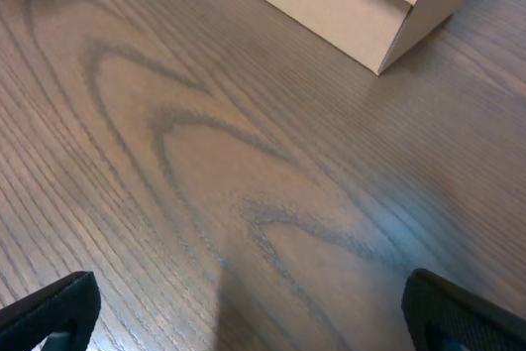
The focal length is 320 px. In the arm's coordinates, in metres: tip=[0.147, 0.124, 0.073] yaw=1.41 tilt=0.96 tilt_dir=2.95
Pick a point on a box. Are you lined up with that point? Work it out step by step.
Box: at (373, 28)
Going straight down, the gripper lands at: (242, 325)
Offset right in the picture ≈ 0.091 m
Offset up in the picture ≈ 0.192 m
Picture right, in the arm's axes = (cos(yaw), sin(yaw)) = (cos(1.41), sin(1.41)) = (0.160, 0.987)
Picture up, in the arm's axes = (-sin(yaw), cos(yaw)) = (-0.987, 0.160)
Move = offset right × picture right + offset up × picture up = 0.091 × (0.160, 0.987) + 0.192 × (-0.987, 0.160) = (-0.175, 0.121) m
New position = tip + move = (0.147, 0.124) + (-0.175, 0.121) = (-0.028, 0.245) m
Length of the move = √((-0.175)² + 0.121²) = 0.213 m
Lined up (within 0.02 m)? 0.213 ≥ 0.02, so no
